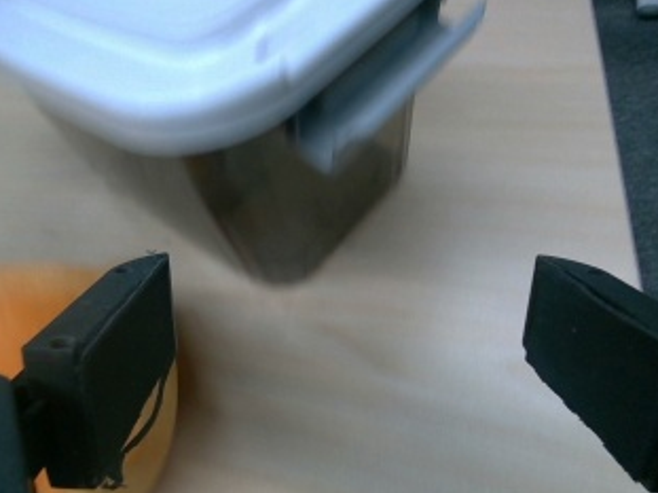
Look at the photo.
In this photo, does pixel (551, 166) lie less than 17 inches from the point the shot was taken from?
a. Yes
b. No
a

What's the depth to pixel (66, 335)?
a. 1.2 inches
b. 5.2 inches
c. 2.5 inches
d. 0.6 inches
c

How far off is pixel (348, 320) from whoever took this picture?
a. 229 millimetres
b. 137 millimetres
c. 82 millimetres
a

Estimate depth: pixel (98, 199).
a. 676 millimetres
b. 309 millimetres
b

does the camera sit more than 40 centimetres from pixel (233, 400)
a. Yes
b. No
b

